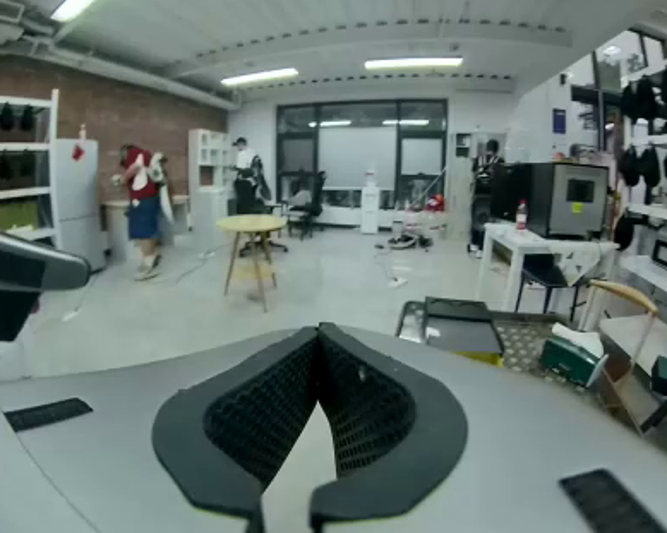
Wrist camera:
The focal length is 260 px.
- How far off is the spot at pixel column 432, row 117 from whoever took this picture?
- About 3.97 meters.
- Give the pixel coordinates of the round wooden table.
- column 249, row 225
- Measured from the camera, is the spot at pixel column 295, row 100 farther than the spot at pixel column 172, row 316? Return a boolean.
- true
